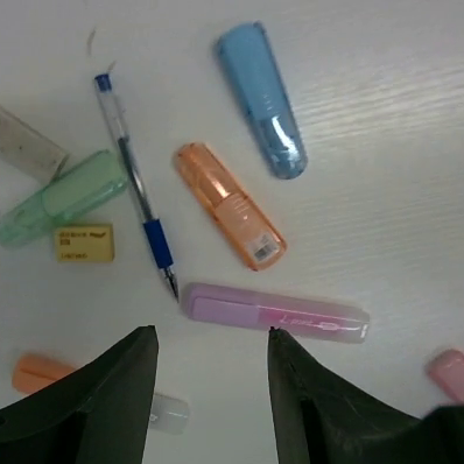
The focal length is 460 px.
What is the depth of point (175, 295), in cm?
28.8
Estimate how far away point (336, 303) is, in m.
0.298
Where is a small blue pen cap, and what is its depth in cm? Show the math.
Pixel: (244, 51)
Edge pixels: (236, 27), (288, 177)
Size in the image = sqrt((288 - 236)**2 + (177 - 27)**2) = 159 px
Physical size ~ 8.3 cm
Distance from the camera = focal length * physical size / size in the image = 460 * 8.3 / 159 = 24.0 cm
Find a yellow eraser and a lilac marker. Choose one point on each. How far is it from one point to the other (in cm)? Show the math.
Yellow eraser: pixel (81, 244), depth ~ 26.7 cm
Lilac marker: pixel (210, 303), depth ~ 28.3 cm
Difference across the image ~ 8.3 cm
Depth difference = 28.3 - 26.7 = 1.6 cm
Total distance = sqrt(difference across the image**2 + depth difference**2) = sqrt(8.3**2 + 1.6**2) = 8.5 cm
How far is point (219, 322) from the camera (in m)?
0.288
